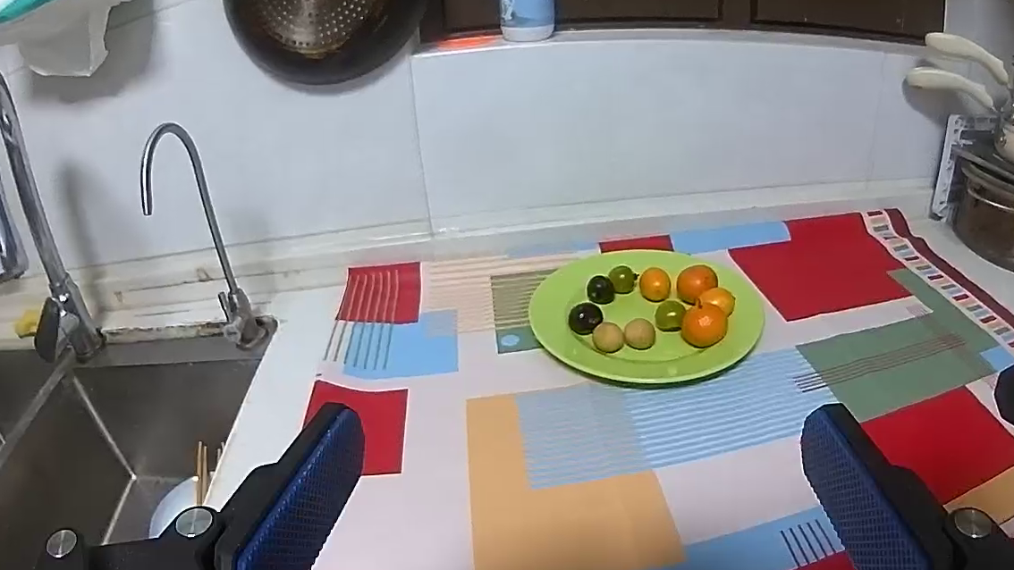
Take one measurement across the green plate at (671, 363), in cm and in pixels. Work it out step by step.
Actual size ≈ 21.5 cm
Opposite edges: (529, 317), (764, 317)
Size in the image = 764 − 529 = 235 px
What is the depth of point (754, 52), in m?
0.581
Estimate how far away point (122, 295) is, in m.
0.542
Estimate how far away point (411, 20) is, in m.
0.486
